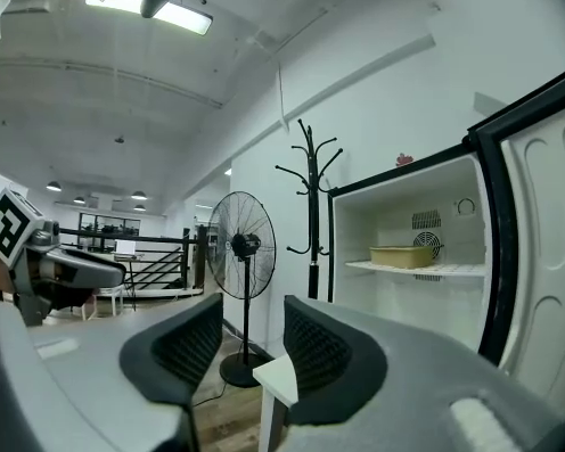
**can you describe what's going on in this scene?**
it's a view from a gripper in a big white room with a high ceiling and lights. an open fridge with a yellowish container on its shelf is on the right, next to a black coat rack and a standing fan. another robot arm with a black and white marker is on the left, with railings and more of the room in the background.

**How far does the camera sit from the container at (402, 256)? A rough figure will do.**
0.4 m

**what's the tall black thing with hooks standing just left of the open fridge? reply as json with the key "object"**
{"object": "coat rack"}

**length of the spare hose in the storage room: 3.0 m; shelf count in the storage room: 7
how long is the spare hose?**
3.0 m

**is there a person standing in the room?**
no, nobody in view

